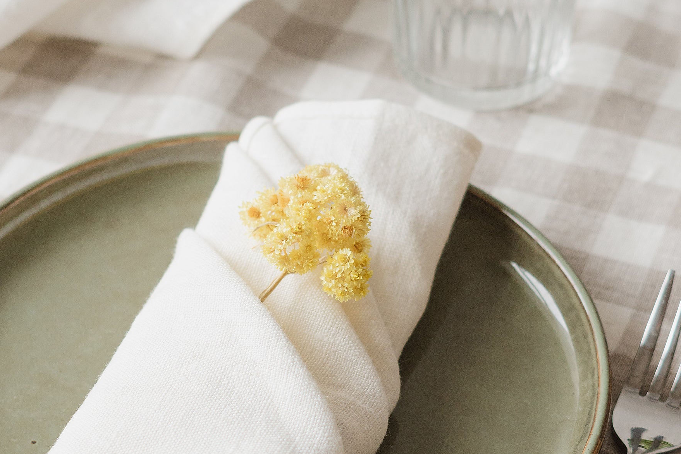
(1) Which lies at the greater depth: the yellow flower cluster or the surface at (460, 9)?
Solution: The surface at (460, 9)
(2) Which lies at the greater depth: the rolled white linen napkin at (240, 388) or the surface at (33, 297)?
Solution: The surface at (33, 297)
(3) What's the camera's distance to the surface at (88, 264) (centimeters)?
Solution: About 57.0 centimetres
